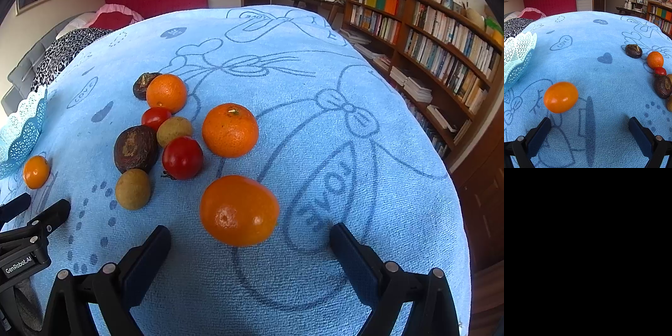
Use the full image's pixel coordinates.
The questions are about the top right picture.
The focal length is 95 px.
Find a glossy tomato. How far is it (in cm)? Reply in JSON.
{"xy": [561, 97], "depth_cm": 9.8}
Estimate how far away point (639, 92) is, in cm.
13.2
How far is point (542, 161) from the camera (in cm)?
7.8
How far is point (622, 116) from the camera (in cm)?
11.3
